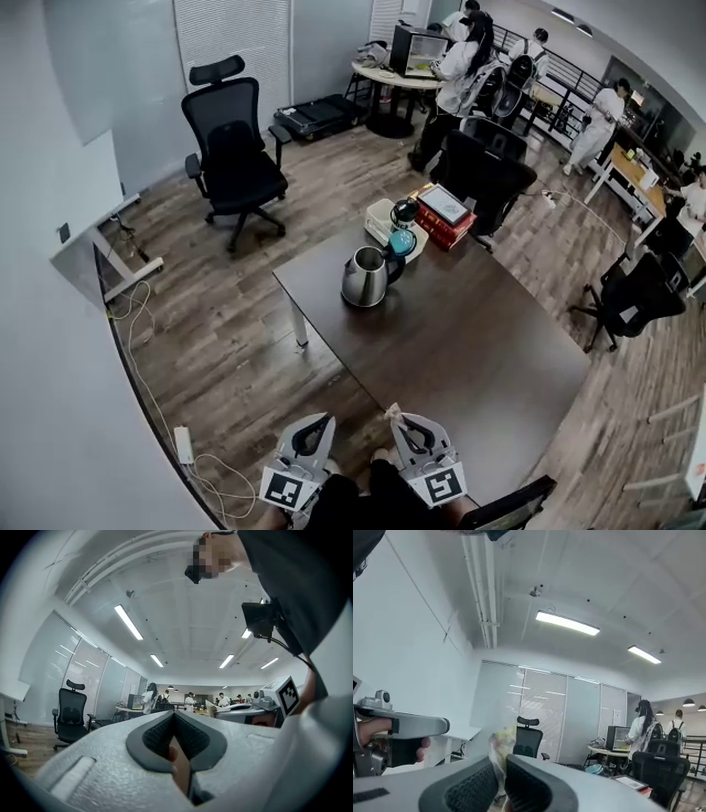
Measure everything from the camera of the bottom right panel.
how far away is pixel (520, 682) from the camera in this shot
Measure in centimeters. Around 304.4 cm
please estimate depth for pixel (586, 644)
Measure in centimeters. Around 381.1 cm
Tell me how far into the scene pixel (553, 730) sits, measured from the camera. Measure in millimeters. Around 2813 mm
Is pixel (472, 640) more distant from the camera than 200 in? Nope
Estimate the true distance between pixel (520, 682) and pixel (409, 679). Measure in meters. Around 2.342 m
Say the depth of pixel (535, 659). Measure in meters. Around 3.321 m
